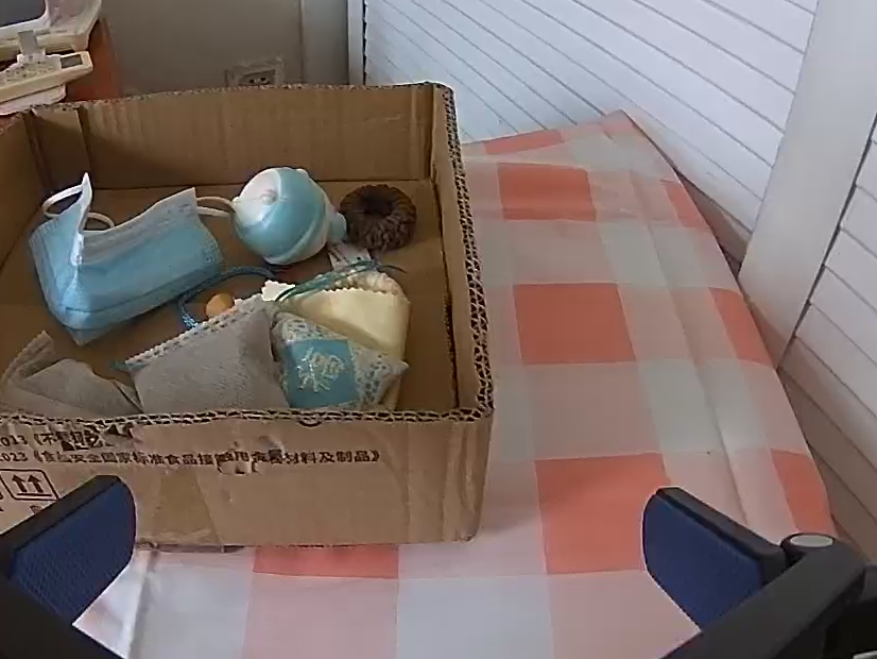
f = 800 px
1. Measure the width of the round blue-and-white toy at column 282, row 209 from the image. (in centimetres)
4.4
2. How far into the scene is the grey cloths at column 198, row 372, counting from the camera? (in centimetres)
30.0
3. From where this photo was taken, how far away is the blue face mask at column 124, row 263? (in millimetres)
337
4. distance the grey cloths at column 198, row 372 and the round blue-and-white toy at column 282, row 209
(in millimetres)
96
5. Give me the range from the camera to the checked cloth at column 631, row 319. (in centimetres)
38.2
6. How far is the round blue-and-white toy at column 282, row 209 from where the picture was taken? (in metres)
0.360
